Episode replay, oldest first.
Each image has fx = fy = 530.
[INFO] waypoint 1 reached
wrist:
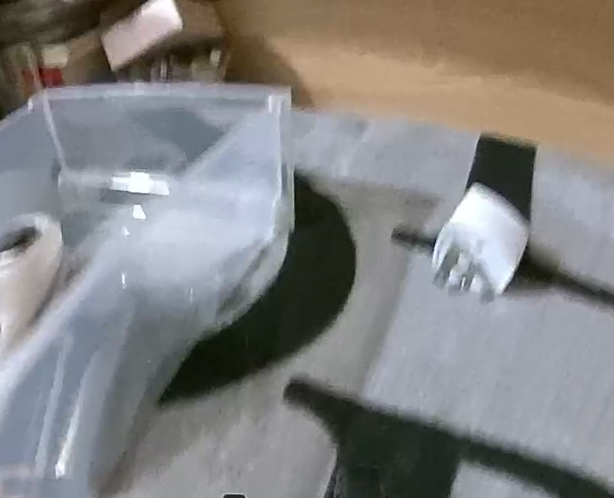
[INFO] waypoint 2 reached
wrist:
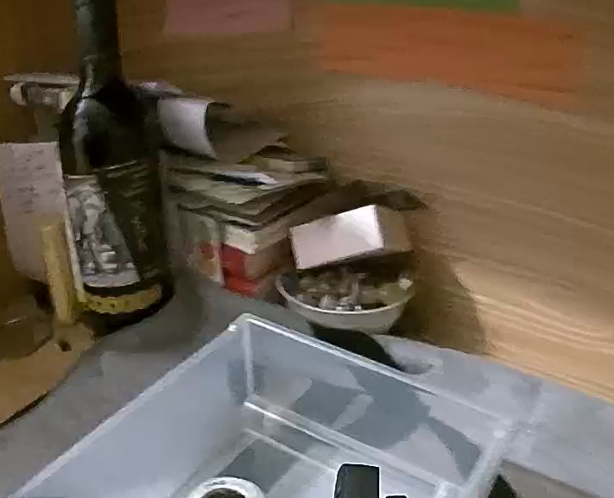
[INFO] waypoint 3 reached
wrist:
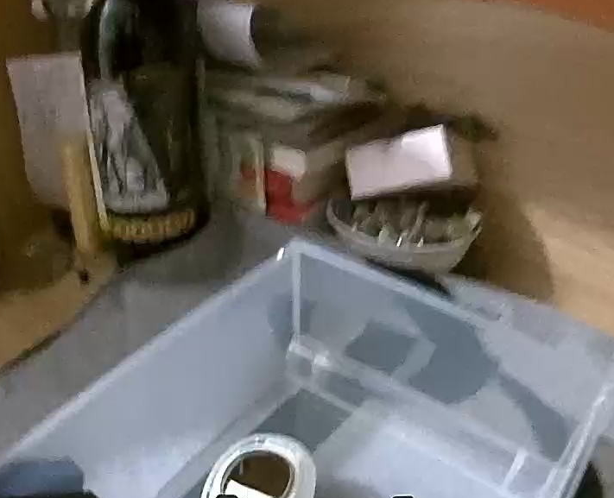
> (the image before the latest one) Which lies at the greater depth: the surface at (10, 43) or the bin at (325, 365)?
The surface at (10, 43).
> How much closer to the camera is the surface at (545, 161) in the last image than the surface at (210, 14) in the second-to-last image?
12.1 cm.
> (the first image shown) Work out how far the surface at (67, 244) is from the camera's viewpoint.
Approximately 28.7 cm.
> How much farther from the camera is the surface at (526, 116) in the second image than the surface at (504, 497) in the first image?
20.6 cm.
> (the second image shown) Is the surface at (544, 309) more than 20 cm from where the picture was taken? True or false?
True.
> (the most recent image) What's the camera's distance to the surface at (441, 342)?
Approximately 22.7 cm.
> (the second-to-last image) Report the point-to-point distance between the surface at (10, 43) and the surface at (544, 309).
Approximately 53.5 cm.
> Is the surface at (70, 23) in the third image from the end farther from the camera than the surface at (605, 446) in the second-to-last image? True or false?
True.
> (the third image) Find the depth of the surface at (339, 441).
Approximately 24.6 cm.
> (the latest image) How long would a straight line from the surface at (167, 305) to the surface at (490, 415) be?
Approximately 20.8 cm.
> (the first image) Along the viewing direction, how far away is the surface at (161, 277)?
Approximately 18.4 cm.
